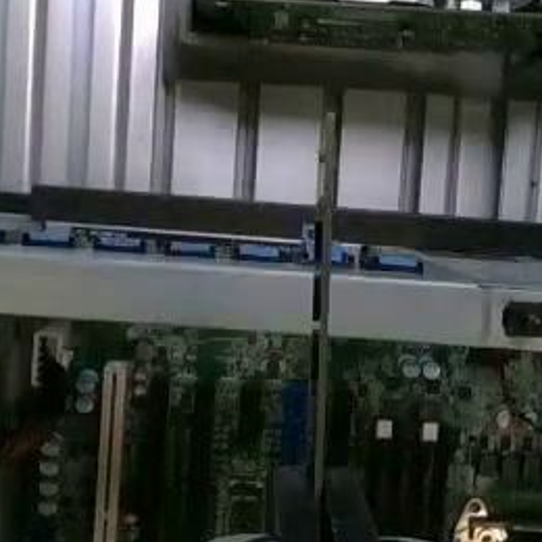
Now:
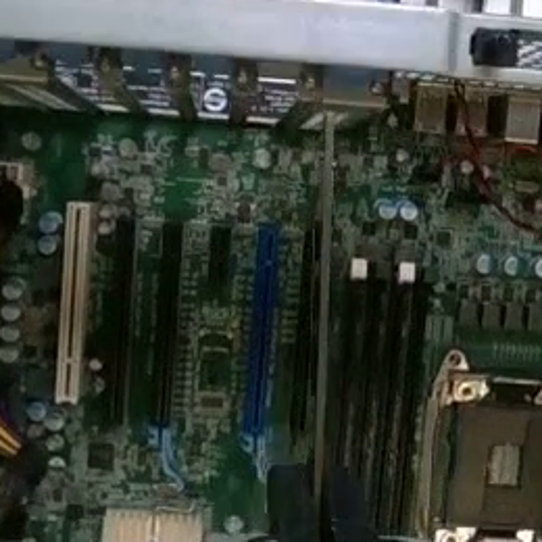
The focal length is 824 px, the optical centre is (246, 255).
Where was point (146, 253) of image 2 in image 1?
[179, 408]
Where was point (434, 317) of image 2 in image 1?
[456, 467]
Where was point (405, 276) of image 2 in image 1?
[428, 435]
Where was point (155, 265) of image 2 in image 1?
[187, 420]
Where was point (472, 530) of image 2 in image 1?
out of view
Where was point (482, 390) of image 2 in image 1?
[502, 537]
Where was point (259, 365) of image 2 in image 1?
hidden
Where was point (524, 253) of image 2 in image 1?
out of view
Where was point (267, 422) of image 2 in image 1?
out of view
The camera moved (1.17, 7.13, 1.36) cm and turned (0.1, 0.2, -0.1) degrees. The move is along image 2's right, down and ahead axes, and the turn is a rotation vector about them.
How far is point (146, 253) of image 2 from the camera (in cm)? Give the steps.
Match in image 1: (179, 408)
Lens distortion: small
Corrected for the turn = (179, 408) rotated by (-0.1, -0.2, 0.1) degrees = (176, 409)
Parallax in y = 409 - 253 = 156 px
Pixels from centre = 409 - 255 = 154 px
Depth = (focal length × move down - pixels from centre × move ahead) / parallax = (824 × 7.13 - 154 × 1.36) / 156 = (5875.12 - 209.44) / 156 = 5665.68 / 156 = 36.3 cm
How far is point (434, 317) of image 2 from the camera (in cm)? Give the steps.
Match in image 1: (456, 467)
Lens distortion: small
Corrected for the turn = (456, 467) rotated by (-0.1, -0.2, 0.1) degrees = (453, 469)
Parallax in y = 469 - 317 = 152 px
Pixels from centre = 469 - 255 = 214 px
Depth = (focal length × move down - pixels from centre × move ahead) / parallax = (824 × 7.13 - 214 × 1.36) / 152 = (5875.12 - 291.04) / 152 = 5584.08 / 152 = 36.7 cm
